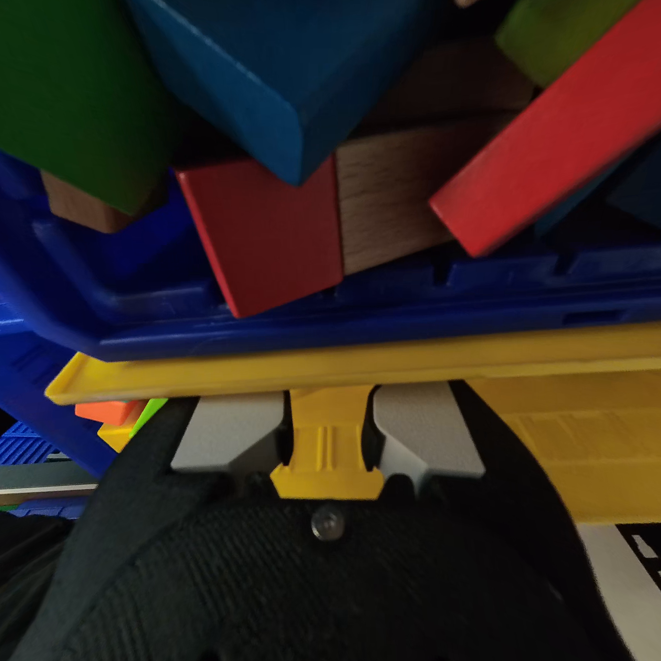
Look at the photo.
What's the distance to point column 408, row 393 from the camera position? Tell me briefly. 8.2 centimeters or so.
What depth does the camera see point column 298, row 338 at? Tell me briefly. Roughly 7.8 centimeters.
Would point column 455, row 469 be farther from the viewpoint than point column 76, row 493? No.
At what distance from the camera does point column 193, row 515 appear? Tell me briefly. Roughly 5.1 centimeters from the viewpoint.
What's the depth to point column 587, row 231? Tell me briefly. Looks like 7.7 centimeters.
Quick one: depth of point column 68, row 245? Tell me briefly. Estimated at 7.2 centimeters.
